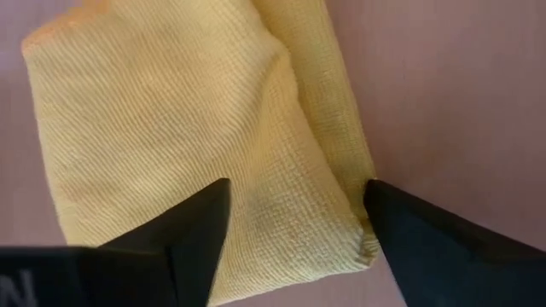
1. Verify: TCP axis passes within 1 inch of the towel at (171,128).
No.
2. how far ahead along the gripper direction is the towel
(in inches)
1.1 inches.
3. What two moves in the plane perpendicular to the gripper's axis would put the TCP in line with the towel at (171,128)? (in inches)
Left: 2.2 inches, up: 0.9 inches.
